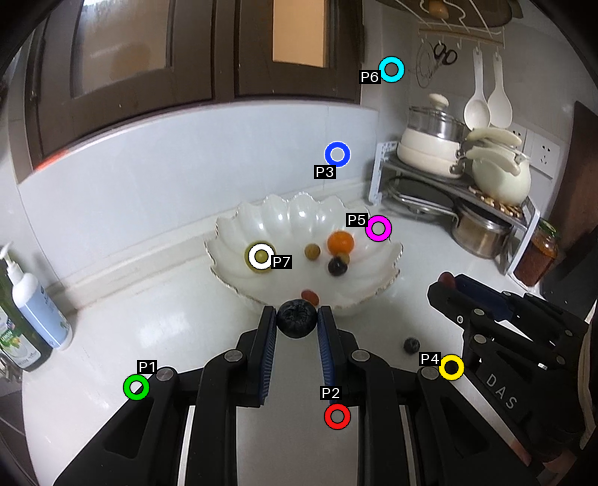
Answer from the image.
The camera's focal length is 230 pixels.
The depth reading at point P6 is 42.8 cm.
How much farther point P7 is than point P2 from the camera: 13.6 cm.
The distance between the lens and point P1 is 19.3 cm.
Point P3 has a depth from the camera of 49.2 cm.
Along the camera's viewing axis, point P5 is 36.9 cm out.
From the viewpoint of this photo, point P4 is 20.4 cm away.
